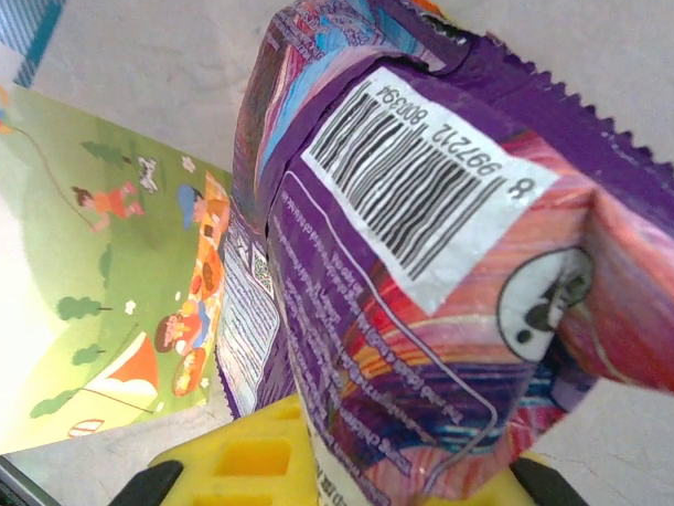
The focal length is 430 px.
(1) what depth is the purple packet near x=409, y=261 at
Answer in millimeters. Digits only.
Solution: 51
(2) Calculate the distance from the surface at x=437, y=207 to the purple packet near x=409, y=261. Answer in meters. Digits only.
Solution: 0.007
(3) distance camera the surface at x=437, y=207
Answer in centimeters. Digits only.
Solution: 5.1
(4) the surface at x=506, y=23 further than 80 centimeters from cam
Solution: No.
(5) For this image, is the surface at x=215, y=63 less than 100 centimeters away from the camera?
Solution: Yes.
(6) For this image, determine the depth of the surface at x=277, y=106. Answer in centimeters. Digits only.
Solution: 7.9
